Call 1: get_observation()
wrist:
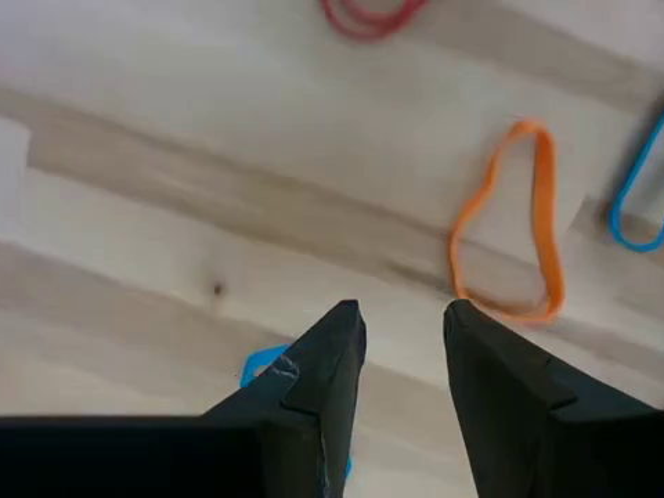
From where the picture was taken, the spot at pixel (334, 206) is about 15.8 cm away.
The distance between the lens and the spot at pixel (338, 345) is 7.9 cm.
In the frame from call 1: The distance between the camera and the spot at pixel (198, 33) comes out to 14.5 cm.
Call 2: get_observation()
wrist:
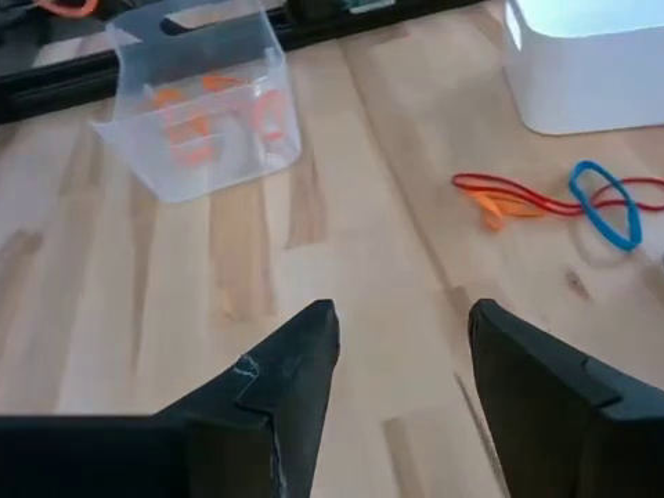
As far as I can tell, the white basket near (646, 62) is 27.2 cm from the camera.
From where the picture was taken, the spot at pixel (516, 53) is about 32.4 cm away.
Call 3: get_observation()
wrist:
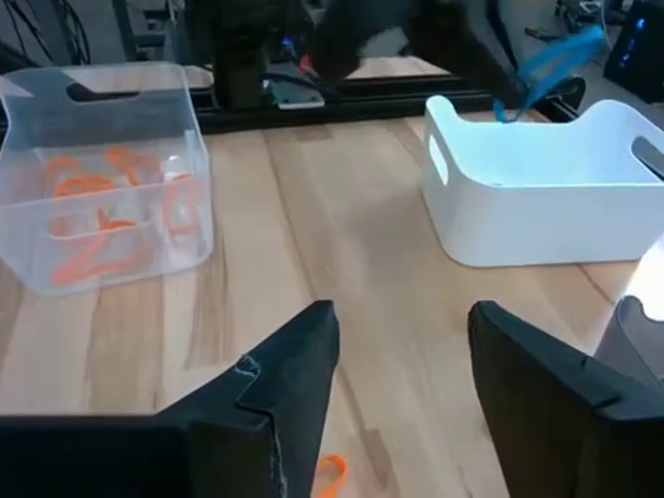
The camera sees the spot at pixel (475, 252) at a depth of 33.5 cm.
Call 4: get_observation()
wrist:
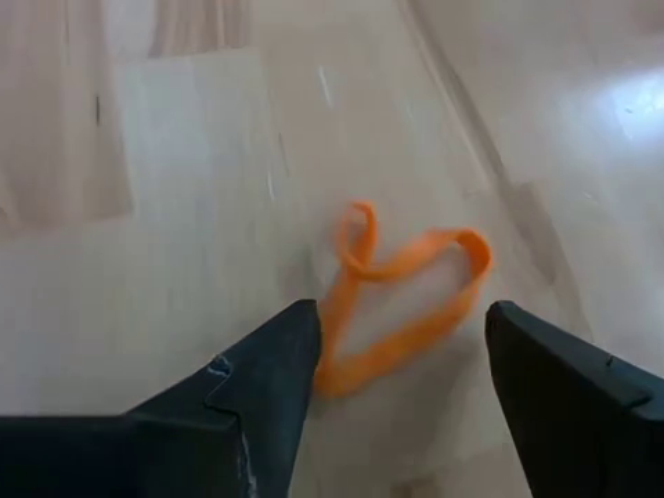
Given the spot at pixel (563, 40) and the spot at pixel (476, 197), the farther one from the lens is the spot at pixel (563, 40).
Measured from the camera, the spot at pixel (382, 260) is 12.1 cm away.
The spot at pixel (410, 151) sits 13.4 cm from the camera.
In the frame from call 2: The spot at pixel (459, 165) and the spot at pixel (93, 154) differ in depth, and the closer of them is the spot at pixel (459, 165).
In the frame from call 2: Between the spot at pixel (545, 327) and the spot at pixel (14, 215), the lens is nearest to the spot at pixel (545, 327).
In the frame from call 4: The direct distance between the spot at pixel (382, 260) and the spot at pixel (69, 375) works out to 7.9 cm.
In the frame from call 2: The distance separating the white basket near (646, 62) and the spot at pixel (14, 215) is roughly 49.5 cm.
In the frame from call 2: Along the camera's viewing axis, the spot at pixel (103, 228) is 36.3 cm out.
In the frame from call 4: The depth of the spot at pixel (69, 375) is 10.6 cm.
